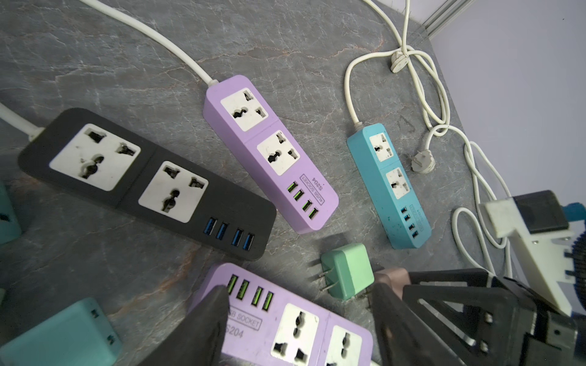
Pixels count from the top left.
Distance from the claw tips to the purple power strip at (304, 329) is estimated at 0.095 m.
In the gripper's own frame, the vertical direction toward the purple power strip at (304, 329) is down.
